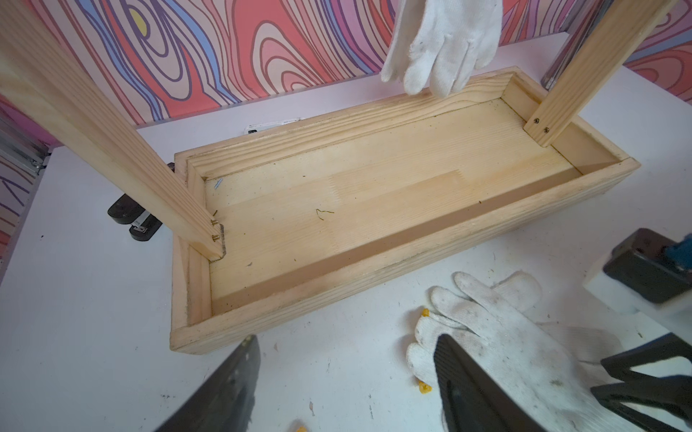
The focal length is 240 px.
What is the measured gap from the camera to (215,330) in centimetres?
21.3

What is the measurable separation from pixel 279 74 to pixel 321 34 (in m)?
0.106

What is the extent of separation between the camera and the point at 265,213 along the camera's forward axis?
33.0 cm

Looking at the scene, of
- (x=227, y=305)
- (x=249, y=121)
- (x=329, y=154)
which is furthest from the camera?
(x=249, y=121)

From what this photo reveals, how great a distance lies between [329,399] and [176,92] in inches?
20.52

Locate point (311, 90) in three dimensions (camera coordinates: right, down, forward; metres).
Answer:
(-0.072, -0.229, 0.484)

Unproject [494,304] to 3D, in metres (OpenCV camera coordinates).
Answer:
(0.165, 0.097, 0.272)

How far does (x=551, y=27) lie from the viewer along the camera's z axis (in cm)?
60.6

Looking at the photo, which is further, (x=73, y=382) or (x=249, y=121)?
(x=249, y=121)

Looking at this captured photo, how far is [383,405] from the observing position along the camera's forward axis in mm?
226

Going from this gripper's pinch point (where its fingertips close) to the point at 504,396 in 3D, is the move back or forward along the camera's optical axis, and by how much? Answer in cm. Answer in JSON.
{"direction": "back", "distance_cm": 3.0}

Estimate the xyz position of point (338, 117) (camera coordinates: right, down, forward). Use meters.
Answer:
(-0.014, -0.131, 0.359)

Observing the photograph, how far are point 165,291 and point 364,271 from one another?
237 mm

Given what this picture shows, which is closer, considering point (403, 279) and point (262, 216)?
point (403, 279)

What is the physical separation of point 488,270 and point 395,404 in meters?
0.174

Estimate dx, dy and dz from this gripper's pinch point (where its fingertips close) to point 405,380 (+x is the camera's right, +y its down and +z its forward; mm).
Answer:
(56, 104, 141)

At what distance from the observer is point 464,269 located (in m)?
0.293

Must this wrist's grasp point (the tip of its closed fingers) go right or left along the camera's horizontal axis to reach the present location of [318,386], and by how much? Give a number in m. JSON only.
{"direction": "left", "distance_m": 0.028}

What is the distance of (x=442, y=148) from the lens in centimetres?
39.1

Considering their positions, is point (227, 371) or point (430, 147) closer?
point (227, 371)

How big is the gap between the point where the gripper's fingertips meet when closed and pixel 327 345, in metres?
0.178

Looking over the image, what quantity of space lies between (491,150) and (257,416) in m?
0.446

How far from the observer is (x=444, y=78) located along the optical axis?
0.318 meters

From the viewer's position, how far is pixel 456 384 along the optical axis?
0.258 feet

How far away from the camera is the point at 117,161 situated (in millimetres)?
161

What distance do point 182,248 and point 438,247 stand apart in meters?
0.270

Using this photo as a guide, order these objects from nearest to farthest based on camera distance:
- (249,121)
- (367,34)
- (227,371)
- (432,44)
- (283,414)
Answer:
(227,371), (283,414), (432,44), (249,121), (367,34)
